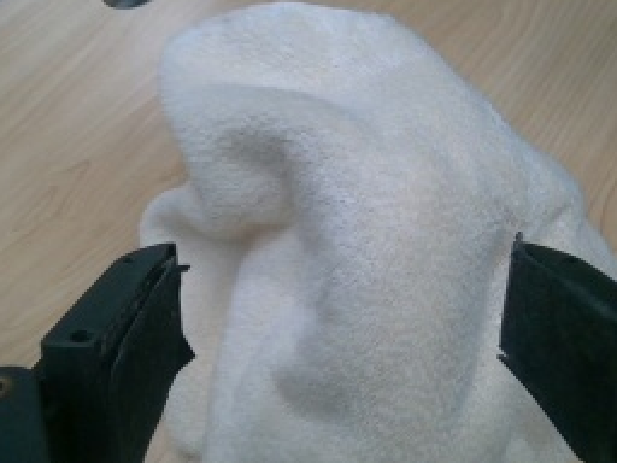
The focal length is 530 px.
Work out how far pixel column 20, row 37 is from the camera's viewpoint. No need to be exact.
~384mm
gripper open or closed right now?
open
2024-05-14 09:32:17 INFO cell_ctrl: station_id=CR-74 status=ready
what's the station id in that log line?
CR-74
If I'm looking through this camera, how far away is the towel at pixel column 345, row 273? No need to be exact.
~173mm
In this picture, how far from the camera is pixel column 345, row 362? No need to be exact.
~171mm
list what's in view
white towel, wood-look surface, black gripper fingers, dark round thing at top edge
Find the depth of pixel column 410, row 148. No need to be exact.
~182mm
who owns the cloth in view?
can't tell from the photo
